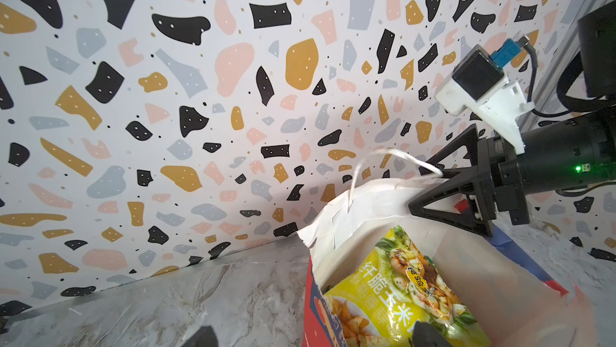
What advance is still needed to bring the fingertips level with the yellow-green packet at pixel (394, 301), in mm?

104 millimetres

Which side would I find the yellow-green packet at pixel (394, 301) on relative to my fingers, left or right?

right

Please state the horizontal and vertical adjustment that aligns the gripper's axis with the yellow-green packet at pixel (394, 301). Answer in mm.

77 millimetres to the right / 98 millimetres down

